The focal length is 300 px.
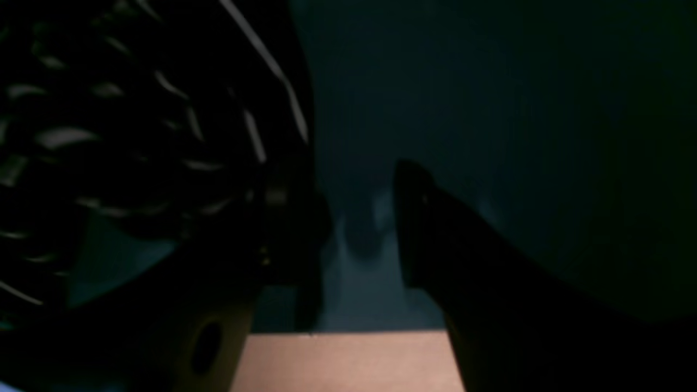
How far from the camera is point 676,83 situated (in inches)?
4.31

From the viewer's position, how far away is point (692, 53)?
108 mm

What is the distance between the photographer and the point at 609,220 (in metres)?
0.119

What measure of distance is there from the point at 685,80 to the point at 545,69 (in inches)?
1.97

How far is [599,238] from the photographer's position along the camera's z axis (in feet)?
0.393

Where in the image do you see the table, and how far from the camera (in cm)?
(489, 98), 12.0 cm

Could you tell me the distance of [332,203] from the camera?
134 mm

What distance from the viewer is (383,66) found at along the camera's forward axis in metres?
0.124

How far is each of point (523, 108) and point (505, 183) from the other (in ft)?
0.099

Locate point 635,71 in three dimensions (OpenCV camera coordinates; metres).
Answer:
(0.108, -0.047, 0.111)

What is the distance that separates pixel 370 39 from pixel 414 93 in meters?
0.029

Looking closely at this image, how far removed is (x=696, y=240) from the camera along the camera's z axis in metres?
0.115

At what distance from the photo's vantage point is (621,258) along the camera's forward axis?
4.71 inches

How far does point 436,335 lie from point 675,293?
96mm

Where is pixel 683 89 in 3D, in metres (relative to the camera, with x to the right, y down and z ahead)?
(0.126, -0.040, 0.109)

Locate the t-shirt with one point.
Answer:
[163,108]
